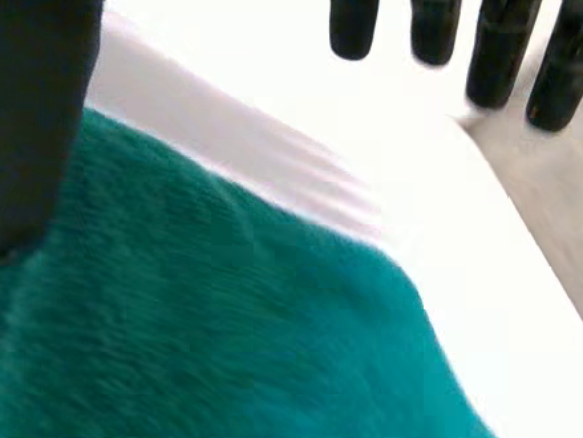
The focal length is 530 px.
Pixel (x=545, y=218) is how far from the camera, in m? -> It's about 0.715 metres away.
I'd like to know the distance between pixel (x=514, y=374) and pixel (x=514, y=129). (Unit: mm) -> Roughly 523 millimetres in a straight line.
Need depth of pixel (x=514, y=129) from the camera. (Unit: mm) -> The camera is 805 millimetres from pixel (x=514, y=129).
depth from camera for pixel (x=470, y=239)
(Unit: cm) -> Depth: 52.6 centimetres.
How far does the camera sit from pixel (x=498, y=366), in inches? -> Roughly 15.0 inches.
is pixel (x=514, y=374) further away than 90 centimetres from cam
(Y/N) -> N
